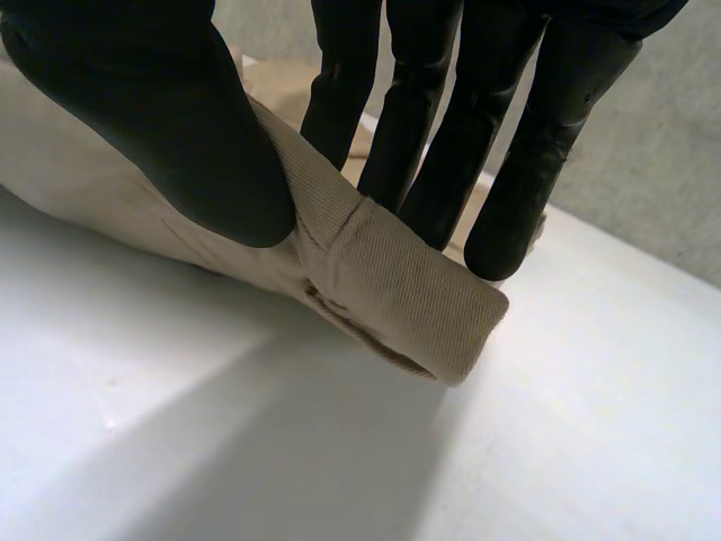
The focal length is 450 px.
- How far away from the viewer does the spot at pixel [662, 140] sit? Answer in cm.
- around 55.0cm
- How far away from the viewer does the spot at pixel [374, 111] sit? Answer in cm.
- around 72.0cm
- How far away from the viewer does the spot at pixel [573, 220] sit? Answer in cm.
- around 60.7cm
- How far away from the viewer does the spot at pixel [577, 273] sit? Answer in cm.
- around 46.7cm
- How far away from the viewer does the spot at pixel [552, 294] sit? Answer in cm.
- around 40.7cm
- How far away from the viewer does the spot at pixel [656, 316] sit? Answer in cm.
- around 43.8cm
